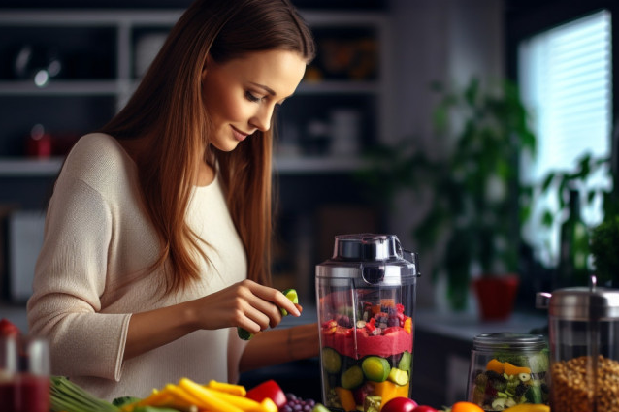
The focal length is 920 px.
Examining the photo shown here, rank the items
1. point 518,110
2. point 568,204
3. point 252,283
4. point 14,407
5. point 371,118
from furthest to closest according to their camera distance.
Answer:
point 371,118
point 518,110
point 568,204
point 252,283
point 14,407

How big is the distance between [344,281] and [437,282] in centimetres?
240

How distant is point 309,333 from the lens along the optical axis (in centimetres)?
183

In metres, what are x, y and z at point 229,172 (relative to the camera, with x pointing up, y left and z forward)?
(0.07, 0.17, 2.01)

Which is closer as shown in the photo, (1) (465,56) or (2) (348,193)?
(1) (465,56)

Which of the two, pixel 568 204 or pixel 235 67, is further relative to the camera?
pixel 568 204

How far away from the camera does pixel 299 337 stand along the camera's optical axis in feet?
6.03

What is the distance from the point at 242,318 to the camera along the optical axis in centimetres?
148

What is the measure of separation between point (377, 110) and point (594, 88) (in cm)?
153

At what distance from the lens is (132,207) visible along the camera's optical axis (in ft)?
5.66

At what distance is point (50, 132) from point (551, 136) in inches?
99.5

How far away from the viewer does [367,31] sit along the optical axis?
4.95 metres

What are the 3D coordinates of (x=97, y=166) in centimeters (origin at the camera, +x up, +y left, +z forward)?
(7, 38, 168)

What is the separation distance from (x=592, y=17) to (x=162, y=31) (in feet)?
7.28

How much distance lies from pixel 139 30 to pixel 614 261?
11.7 ft

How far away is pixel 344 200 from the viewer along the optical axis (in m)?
5.05

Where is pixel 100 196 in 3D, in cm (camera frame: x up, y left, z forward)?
(2, 37, 166)

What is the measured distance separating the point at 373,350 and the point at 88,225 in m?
0.55

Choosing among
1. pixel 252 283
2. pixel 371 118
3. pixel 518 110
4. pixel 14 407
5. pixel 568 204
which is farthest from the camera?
pixel 371 118

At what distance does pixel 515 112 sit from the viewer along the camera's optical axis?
3773 millimetres

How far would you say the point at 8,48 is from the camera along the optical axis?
15.6 ft

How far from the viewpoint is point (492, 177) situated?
403 centimetres

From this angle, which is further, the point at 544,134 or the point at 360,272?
the point at 544,134
